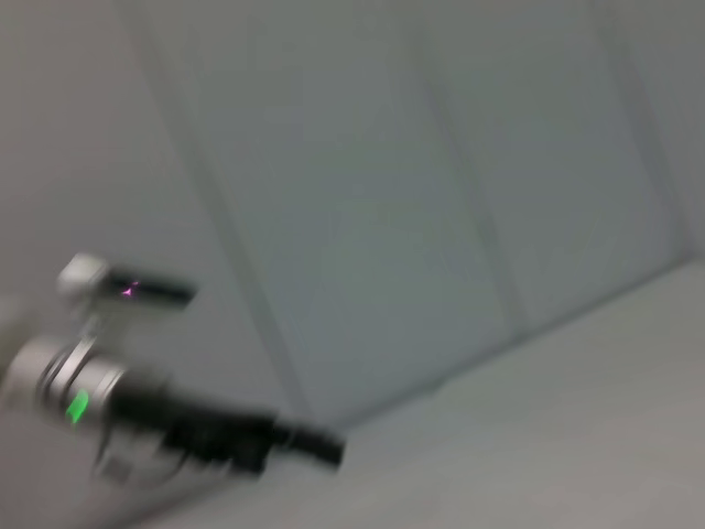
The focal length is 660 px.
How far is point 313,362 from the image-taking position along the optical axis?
98.0cm

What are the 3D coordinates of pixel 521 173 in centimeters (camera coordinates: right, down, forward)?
(27.0, -15.4, 111.6)

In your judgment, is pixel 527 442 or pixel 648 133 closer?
pixel 527 442

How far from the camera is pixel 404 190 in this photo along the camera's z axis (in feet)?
3.408

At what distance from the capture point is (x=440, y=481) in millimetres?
756

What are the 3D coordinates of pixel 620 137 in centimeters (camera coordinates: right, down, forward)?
(46.0, -22.7, 118.6)

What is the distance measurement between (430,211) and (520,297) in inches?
8.74

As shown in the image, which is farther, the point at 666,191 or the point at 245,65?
the point at 666,191

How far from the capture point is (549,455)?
729 millimetres

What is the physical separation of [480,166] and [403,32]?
0.243 m

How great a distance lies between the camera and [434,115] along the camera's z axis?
3.462 feet

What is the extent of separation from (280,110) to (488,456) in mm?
551

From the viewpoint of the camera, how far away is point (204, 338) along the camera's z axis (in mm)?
920

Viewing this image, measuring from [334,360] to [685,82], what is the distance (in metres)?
0.730

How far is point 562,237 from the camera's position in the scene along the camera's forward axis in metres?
1.151

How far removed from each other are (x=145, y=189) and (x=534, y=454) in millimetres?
593

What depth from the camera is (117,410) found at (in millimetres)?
556

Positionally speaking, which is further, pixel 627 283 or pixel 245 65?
pixel 627 283

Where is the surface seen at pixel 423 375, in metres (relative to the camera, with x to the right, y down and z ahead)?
(0.101, 0.173, 1.056)

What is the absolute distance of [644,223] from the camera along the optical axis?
121.6cm

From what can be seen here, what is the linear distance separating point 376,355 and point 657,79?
0.664 m
